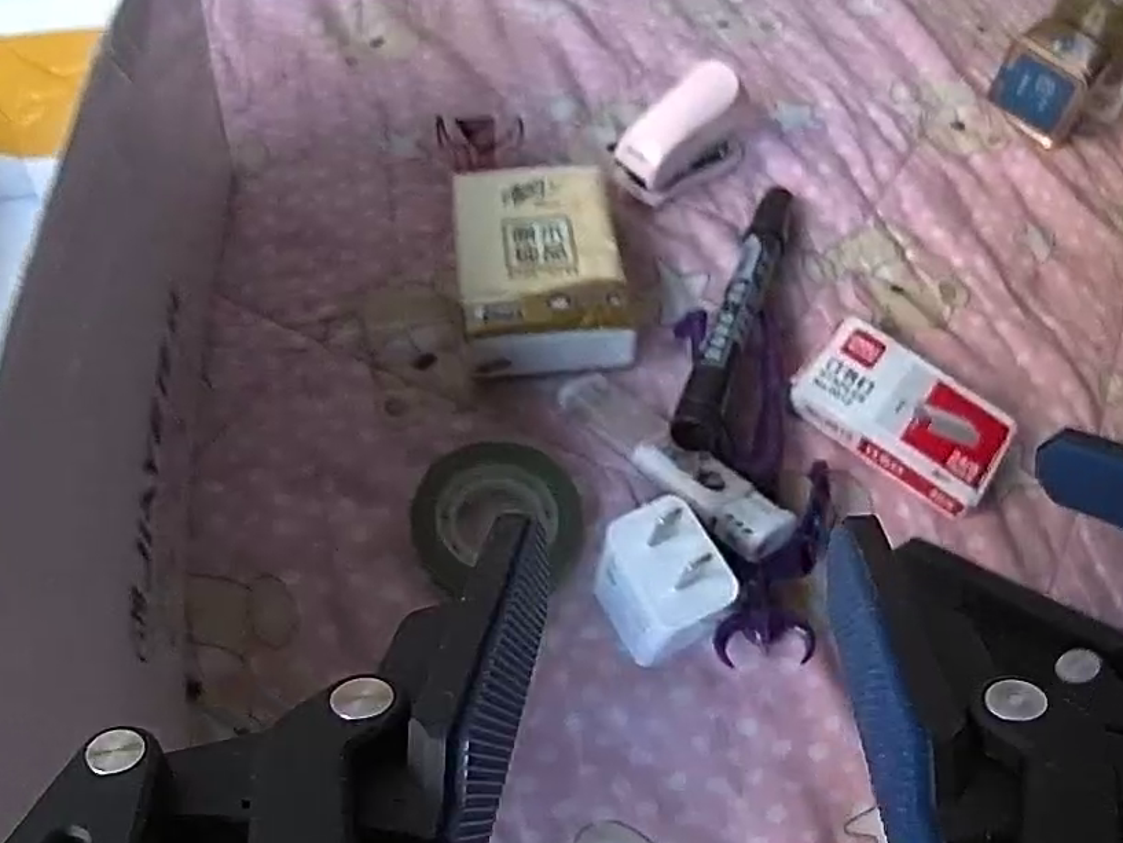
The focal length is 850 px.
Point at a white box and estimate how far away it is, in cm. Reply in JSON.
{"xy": [892, 407], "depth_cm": 26.2}
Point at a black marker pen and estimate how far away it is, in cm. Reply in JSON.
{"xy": [701, 407], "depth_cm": 23.6}
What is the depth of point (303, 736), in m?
0.070
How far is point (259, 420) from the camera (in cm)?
23.7
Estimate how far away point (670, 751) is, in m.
0.199
